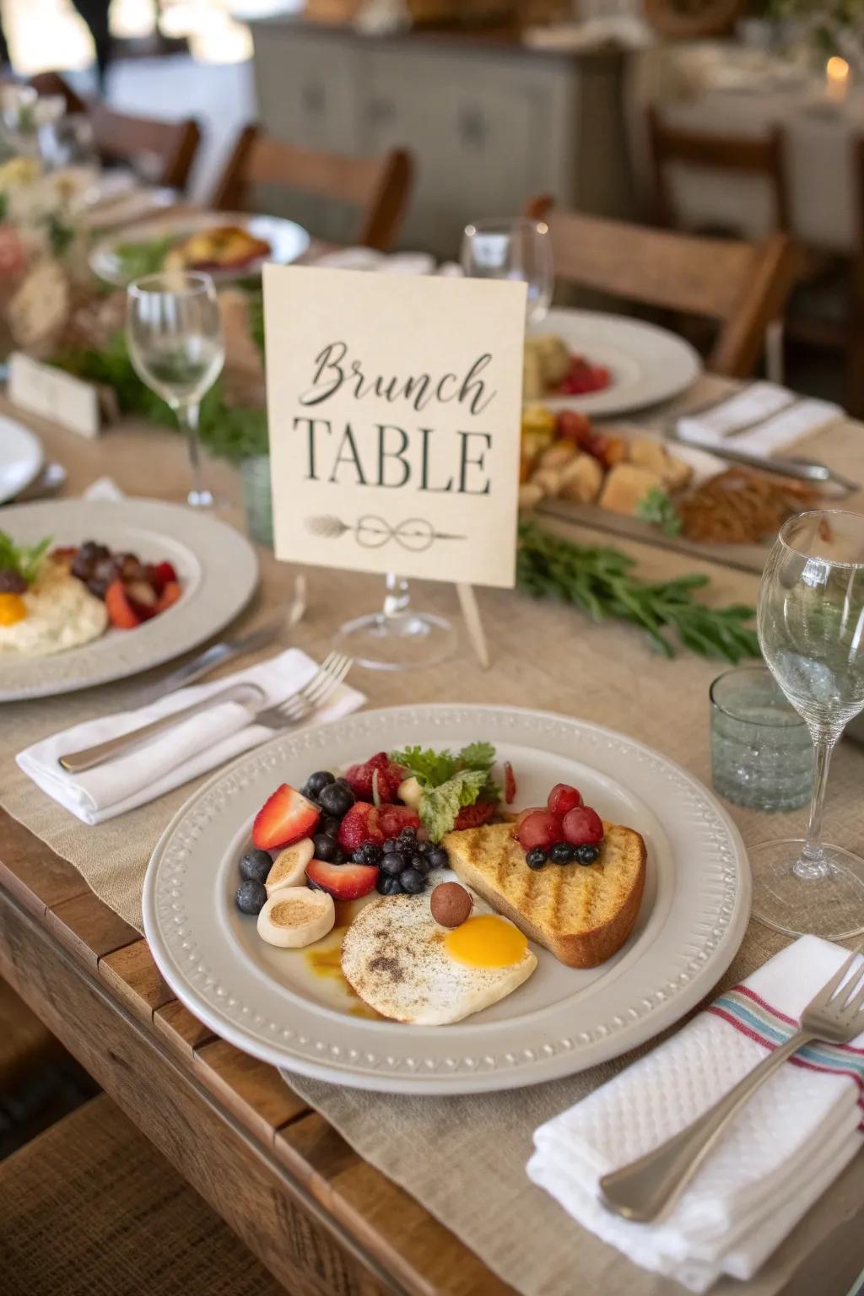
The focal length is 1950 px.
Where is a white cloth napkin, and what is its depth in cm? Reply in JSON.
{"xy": [174, 744], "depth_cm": 108.5}
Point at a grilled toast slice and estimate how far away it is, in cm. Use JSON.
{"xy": [556, 891], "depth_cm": 94.8}
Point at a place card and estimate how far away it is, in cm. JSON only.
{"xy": [394, 421], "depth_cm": 114.4}
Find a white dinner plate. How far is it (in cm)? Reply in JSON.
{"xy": [512, 1027], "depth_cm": 89.0}
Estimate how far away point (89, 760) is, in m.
1.070
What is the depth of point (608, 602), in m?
1.237
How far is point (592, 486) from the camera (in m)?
1.387
